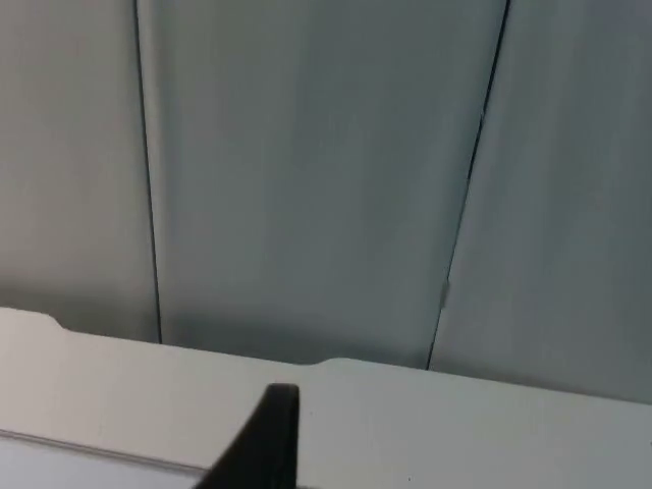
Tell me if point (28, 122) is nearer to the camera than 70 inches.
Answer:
Yep.
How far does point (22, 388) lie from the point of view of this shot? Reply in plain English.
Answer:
The estimated depth of point (22, 388) from the camera is 30.2 inches.
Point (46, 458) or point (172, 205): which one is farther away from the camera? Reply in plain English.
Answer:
Depth comparison of point (46, 458) and point (172, 205): the farther is point (172, 205).
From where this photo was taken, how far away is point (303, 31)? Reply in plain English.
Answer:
Point (303, 31) sits 26.9 inches from the camera.
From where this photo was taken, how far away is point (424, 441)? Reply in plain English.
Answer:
In this image, the depth of point (424, 441) is roughly 29.5 inches.
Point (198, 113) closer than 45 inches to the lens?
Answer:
Yep.
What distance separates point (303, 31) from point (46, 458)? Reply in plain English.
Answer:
Straight-line distance, point (303, 31) to point (46, 458): 21.2 inches.
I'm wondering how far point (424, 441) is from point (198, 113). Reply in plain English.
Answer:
Going straight from point (198, 113) to point (424, 441) covers 18.9 inches.
